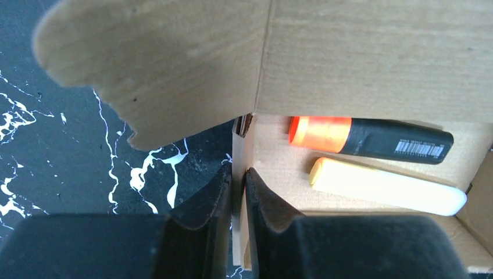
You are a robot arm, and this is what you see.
If the gripper swept sideways toward the yellow marker at <341, 178>, which of its sides, right or left, would the gripper reach last, as seen from the camera?

right

Suppose two grippers wait at opposite side edges of the image. Which one, left or right, has the shorter reach to the orange-capped black marker at <389, 139>?

right

